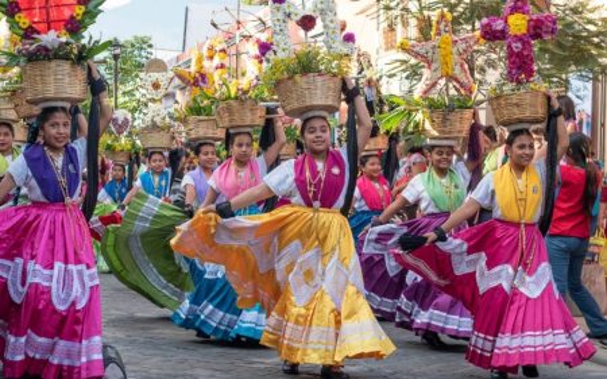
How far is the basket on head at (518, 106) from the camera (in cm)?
987.5
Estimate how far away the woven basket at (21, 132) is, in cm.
1562.5
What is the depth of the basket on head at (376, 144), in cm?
1485.9
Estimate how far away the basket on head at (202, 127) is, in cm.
1333.6
